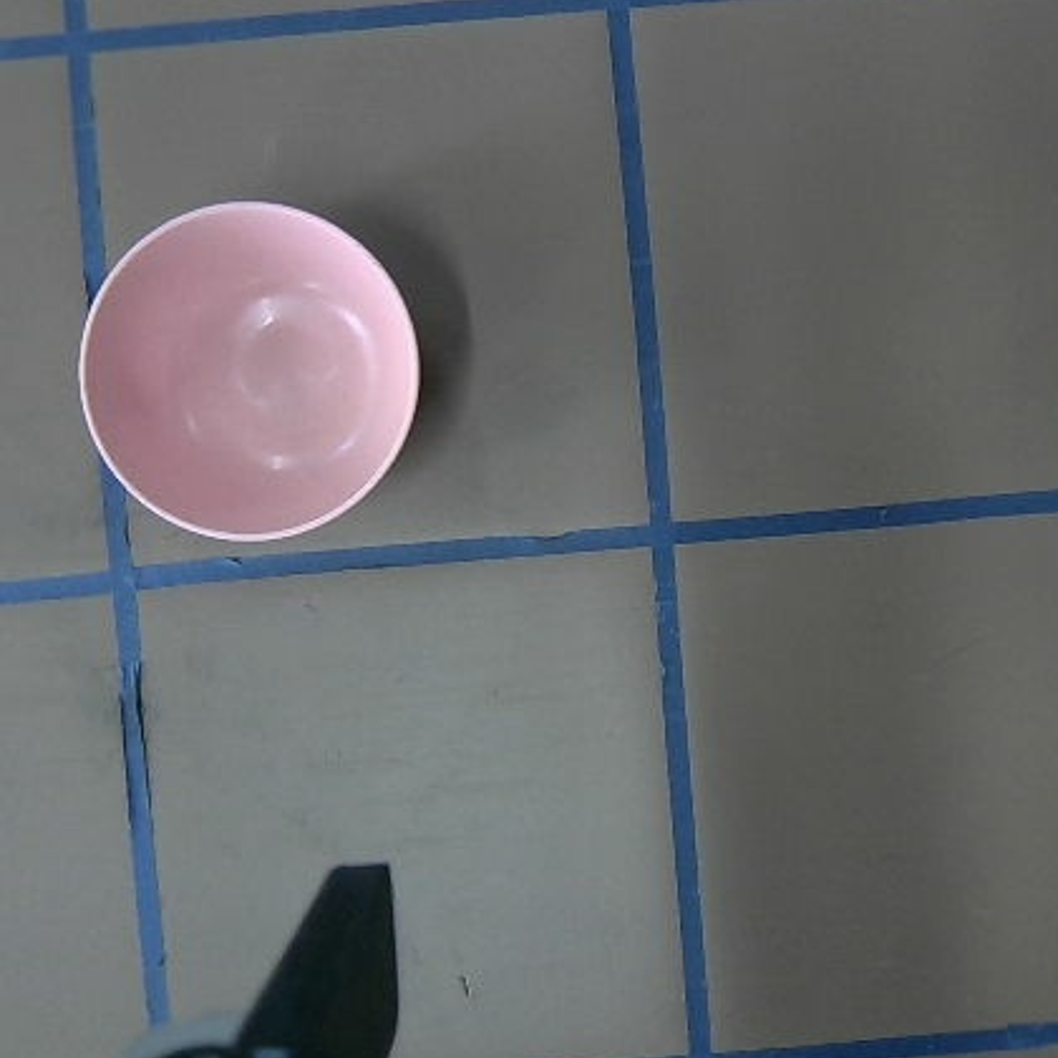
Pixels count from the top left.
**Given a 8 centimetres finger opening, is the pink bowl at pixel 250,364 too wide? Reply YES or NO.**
YES

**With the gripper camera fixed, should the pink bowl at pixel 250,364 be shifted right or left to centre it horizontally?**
right

